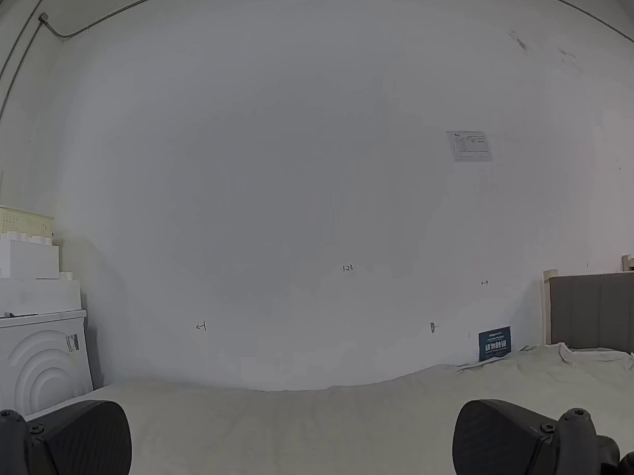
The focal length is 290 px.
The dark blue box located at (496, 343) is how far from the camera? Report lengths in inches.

41.6

